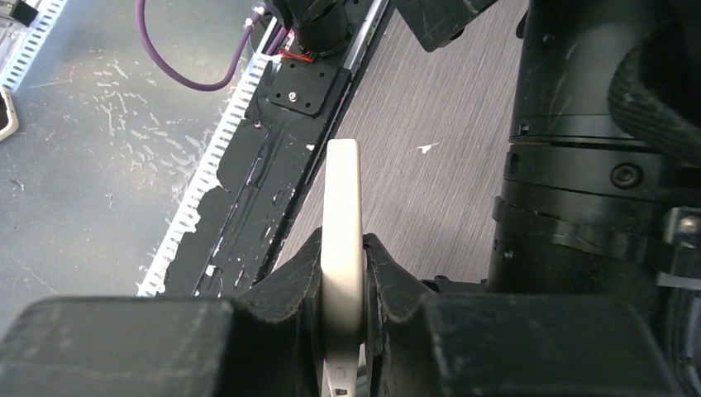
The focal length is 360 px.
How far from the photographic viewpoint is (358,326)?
9.7 cm

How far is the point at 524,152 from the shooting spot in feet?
0.32

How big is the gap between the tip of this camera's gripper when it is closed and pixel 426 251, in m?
0.23

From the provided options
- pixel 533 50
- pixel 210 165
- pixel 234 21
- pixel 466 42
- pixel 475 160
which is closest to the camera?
pixel 533 50

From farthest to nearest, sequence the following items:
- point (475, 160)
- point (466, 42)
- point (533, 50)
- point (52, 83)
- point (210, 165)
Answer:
point (52, 83)
point (210, 165)
point (466, 42)
point (475, 160)
point (533, 50)

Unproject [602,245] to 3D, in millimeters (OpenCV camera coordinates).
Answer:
(58, 11, 83)

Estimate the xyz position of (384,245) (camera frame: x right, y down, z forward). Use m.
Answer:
(0.033, 0.047, 0.370)

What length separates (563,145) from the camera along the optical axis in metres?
0.09

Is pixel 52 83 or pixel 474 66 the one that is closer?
pixel 474 66

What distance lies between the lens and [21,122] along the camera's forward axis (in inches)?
19.75

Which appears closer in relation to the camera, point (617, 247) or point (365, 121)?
point (617, 247)

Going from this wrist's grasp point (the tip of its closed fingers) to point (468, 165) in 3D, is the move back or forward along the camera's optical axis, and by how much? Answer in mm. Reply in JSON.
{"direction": "forward", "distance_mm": 221}

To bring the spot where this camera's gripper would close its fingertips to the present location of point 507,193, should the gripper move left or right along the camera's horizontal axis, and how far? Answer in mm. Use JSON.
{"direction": "right", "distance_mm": 49}

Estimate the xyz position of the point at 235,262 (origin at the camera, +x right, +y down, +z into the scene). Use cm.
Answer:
(-13.1, 7.0, 39.8)

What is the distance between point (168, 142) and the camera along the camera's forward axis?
0.45 m

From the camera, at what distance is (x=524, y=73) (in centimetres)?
10.2

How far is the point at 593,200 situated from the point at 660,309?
2.8 cm

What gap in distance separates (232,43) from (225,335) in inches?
19.50

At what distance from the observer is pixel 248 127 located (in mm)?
427

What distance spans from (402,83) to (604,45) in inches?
13.28

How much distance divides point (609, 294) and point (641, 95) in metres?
0.04

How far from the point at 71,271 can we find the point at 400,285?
50.1cm

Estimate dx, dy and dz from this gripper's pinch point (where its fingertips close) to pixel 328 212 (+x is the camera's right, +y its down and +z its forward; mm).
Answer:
(-4, -13, -38)

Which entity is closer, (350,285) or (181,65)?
(350,285)

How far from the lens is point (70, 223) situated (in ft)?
1.47

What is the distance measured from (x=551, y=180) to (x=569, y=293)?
2.8 cm

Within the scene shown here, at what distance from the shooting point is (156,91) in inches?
18.33
